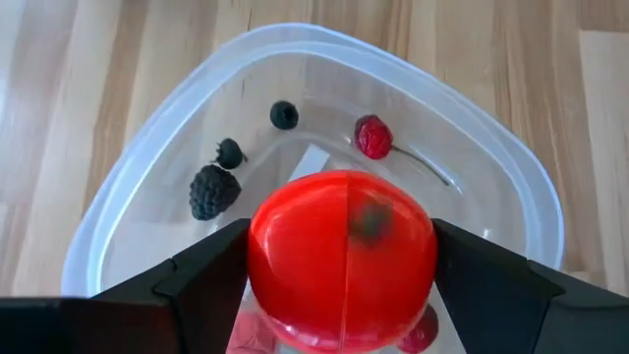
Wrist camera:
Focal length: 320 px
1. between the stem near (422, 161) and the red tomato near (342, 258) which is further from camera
the stem
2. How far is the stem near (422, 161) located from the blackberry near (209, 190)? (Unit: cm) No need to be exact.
approx. 11cm
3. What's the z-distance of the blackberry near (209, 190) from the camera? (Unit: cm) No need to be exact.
approx. 15cm
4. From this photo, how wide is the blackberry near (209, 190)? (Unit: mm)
approx. 26mm
